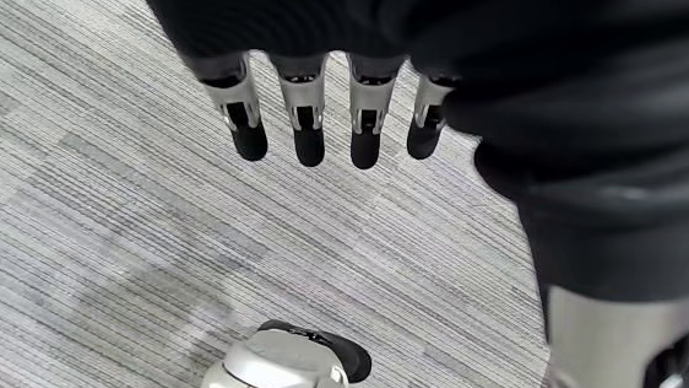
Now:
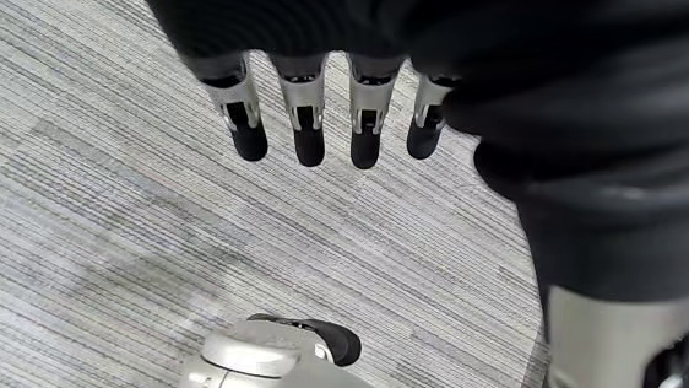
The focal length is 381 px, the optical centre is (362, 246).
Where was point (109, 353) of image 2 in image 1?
[125, 362]
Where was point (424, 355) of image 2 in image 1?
[437, 374]
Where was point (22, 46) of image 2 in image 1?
[54, 62]
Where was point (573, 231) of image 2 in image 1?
on the gripper
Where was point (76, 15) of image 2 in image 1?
[107, 34]
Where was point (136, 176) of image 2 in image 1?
[159, 189]
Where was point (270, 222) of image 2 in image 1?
[286, 237]
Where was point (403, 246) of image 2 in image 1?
[417, 263]
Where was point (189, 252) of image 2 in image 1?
[207, 264]
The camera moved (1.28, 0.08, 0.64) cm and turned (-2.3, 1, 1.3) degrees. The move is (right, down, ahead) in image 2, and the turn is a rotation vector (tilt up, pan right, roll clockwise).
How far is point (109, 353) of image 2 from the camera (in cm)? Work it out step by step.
In image 1: (125, 362)
Lens distortion: small
With the camera's turn undone = (125, 362) rotated by (2.3, -1, -1.3) degrees = (121, 352)
Parallax in x = 121 - 109 = 12 px
Pixels from centre = 121 - 362 = -241 px
Depth = (focal length * move right - pixels from centre * move ahead) / parallax = (381 * 1.28 - (-241) * 0.64) / 12 = (487.68 - (-154.24)) / 12 = 641.92 / 12 = 53.5 cm
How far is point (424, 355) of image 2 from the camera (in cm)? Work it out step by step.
In image 1: (437, 374)
Lens distortion: small
With the camera's turn undone = (437, 374) rotated by (2.3, -1, -1.3) degrees = (432, 355)
Parallax in x = 432 - 424 = 8 px, too small to triangulate
Estimated depth ~ 66.7 cm
